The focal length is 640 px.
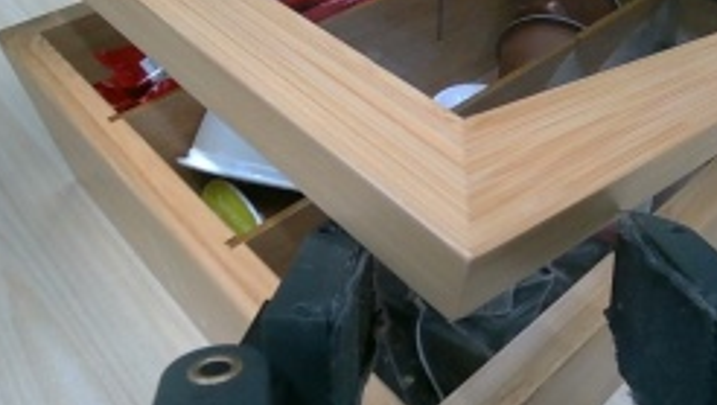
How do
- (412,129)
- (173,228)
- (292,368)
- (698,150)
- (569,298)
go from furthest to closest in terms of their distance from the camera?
1. (173,228)
2. (569,298)
3. (698,150)
4. (412,129)
5. (292,368)

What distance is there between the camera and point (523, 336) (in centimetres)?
13.7

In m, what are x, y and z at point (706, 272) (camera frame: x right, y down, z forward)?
(0.043, 0.009, 0.074)

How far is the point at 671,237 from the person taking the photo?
0.276ft

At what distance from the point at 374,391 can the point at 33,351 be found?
0.565 feet

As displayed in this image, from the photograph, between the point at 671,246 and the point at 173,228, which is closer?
the point at 671,246

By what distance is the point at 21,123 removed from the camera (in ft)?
1.091

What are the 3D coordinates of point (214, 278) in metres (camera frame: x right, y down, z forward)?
(-0.034, 0.018, 0.159)

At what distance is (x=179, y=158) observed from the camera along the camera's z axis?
21.7cm

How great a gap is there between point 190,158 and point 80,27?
8.8cm

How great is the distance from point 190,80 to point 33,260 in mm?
182

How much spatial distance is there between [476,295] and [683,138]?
0.178 ft

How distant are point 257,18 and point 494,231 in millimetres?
73

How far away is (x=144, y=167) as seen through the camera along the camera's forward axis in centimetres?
18.9

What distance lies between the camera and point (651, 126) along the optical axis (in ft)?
0.351

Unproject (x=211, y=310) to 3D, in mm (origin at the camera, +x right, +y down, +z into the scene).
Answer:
(-41, 31, 185)

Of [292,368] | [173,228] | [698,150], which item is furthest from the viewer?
[173,228]

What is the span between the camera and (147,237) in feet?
0.692

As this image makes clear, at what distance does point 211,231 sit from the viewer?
16.9cm

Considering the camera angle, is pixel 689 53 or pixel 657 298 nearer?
pixel 657 298

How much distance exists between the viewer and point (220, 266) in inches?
6.30

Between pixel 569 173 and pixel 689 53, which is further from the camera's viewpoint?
pixel 689 53

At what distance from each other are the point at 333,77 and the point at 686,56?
0.101 m
